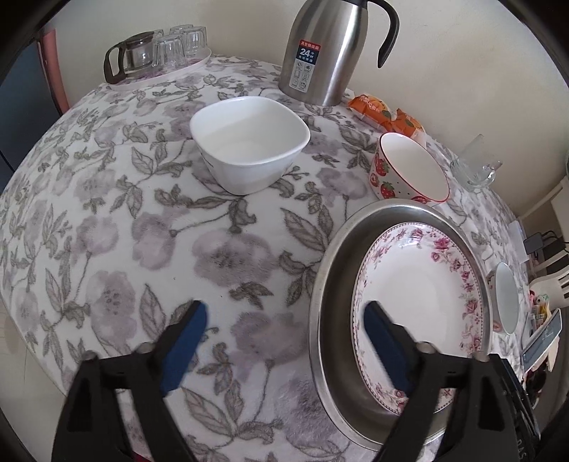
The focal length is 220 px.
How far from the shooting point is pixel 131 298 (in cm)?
15.8

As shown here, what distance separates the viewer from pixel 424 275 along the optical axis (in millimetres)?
196

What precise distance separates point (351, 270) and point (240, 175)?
0.119 meters

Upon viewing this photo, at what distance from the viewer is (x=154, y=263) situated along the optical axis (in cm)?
17.6

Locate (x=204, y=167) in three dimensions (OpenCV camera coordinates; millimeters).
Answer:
(-91, -88, 228)

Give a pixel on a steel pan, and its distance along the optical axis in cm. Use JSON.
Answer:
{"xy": [330, 283], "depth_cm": 14.2}

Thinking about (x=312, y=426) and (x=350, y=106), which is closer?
(x=312, y=426)

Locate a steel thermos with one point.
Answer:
(326,49)

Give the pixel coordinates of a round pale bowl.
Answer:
[506,299]

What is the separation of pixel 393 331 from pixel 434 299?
16.3cm

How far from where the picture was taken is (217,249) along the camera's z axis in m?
0.194

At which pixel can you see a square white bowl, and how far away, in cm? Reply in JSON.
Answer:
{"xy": [248, 141], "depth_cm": 24.9}

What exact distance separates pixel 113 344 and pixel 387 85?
0.649m

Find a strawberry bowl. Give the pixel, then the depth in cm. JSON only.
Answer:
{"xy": [409, 170], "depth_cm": 27.1}

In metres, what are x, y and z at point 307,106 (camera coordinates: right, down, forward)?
(0.042, -0.237, 0.320)

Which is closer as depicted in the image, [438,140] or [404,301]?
[404,301]

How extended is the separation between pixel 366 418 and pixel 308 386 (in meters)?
0.062

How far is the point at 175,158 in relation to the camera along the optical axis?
0.226 metres

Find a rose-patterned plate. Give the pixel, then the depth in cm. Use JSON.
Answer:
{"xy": [419, 302], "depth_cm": 18.2}

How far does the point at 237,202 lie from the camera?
0.218m

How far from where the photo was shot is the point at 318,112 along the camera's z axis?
1.035 ft

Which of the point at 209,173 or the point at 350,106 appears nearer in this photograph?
the point at 209,173

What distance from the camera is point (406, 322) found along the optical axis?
6.75 inches
